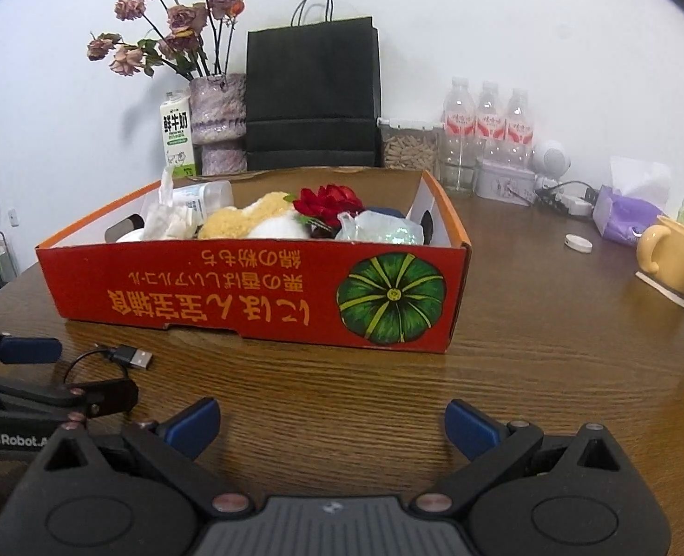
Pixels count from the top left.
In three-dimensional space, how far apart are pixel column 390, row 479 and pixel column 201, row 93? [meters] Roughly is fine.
0.73 m.

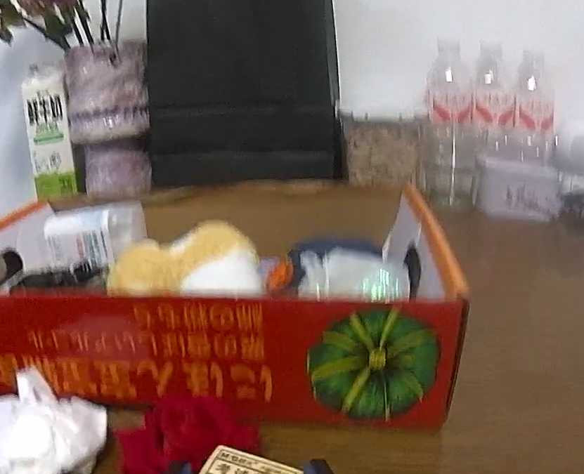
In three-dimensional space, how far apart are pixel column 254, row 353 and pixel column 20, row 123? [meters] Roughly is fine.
0.85 m.

